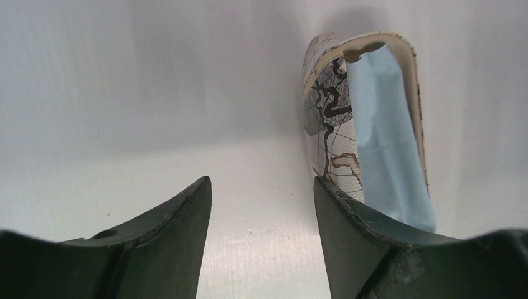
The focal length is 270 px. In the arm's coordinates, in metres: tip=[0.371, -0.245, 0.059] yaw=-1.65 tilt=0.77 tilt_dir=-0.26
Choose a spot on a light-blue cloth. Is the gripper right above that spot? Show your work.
Light-blue cloth: pixel (380, 84)
Going straight down, the gripper lands at: (251, 166)
Gap right in the picture ≈ 0.084 m
Gap up in the picture ≈ 0.058 m
Picture right, in the arm's axes = (cos(yaw), sin(yaw)) = (cos(-1.65), sin(-1.65)) = (-0.079, -0.997)
Picture up, in the arm's axes = (-sin(yaw), cos(yaw)) = (0.997, -0.079)
Move = gap right · picture right + gap up · picture up = 0.084 · (-0.079, -0.997) + 0.058 · (0.997, -0.079) = (0.051, -0.088) m
Goal = tip + move = (0.371, -0.245) + (0.051, -0.088) = (0.422, -0.333) m
Distance to move = √(0.051² + (-0.088)²) = 0.102 m
Lined up (within 0.02 m)? 0.102 ≥ 0.02, so no
